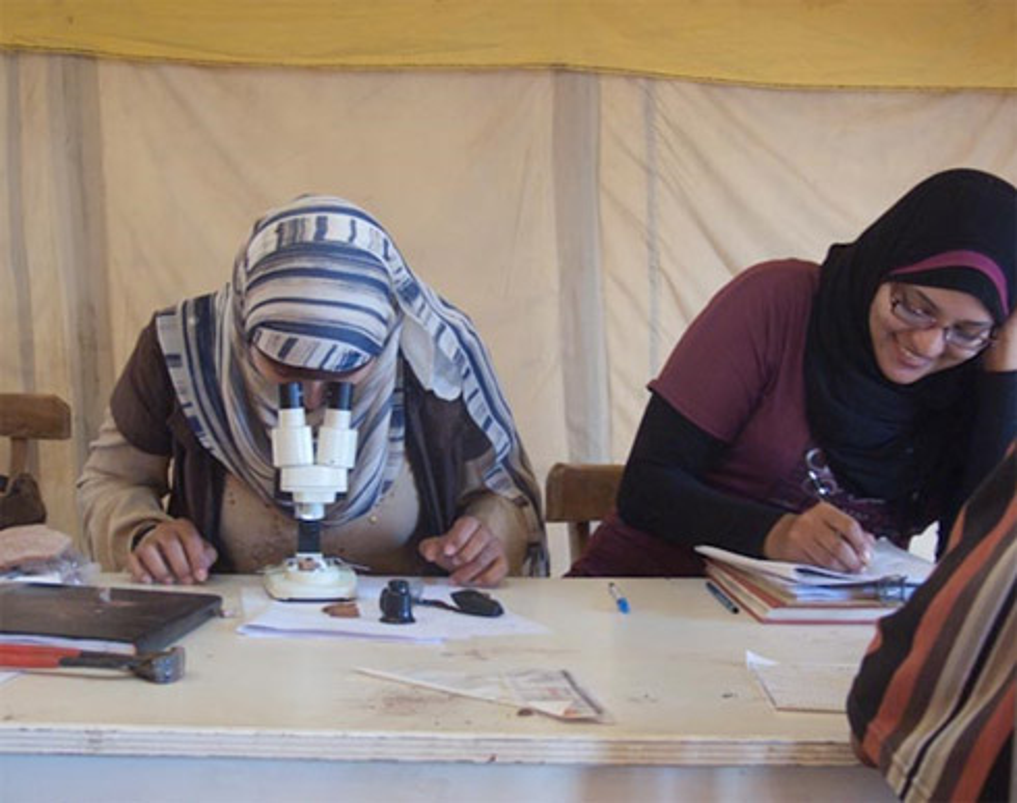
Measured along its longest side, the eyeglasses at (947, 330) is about 0.14 m.
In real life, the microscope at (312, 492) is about 0.27 m long.
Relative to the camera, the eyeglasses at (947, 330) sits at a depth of 1.98 m.
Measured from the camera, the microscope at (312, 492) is 1.84 m away.
